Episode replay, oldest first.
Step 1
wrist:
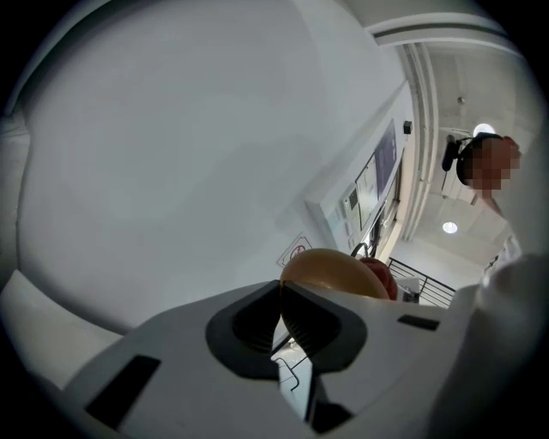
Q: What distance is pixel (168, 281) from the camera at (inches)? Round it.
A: 8 inches.
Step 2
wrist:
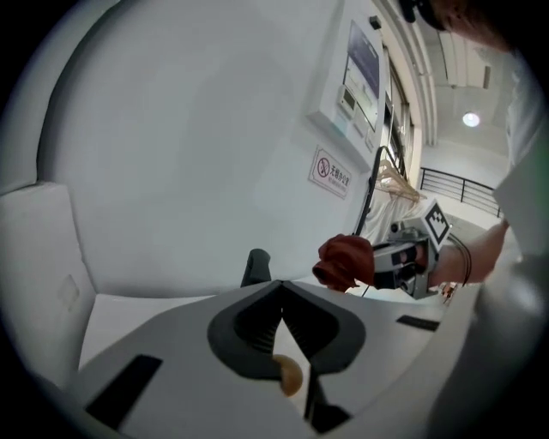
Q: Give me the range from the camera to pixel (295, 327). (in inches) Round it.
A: 3 inches.
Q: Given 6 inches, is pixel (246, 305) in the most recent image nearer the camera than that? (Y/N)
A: Y.
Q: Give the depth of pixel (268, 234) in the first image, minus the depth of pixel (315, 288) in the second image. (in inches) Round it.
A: 8 inches.
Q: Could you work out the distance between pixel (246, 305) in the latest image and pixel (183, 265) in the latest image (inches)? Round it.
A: 10 inches.
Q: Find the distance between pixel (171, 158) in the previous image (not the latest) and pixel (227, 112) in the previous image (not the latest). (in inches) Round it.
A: 4 inches.
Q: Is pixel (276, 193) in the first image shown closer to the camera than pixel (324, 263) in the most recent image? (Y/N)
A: N.
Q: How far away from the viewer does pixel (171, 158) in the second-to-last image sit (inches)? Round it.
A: 6 inches.
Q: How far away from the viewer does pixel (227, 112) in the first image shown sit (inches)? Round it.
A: 7 inches.
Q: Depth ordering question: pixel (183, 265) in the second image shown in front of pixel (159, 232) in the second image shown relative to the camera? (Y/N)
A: N.
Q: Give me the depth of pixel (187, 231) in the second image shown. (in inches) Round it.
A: 9 inches.
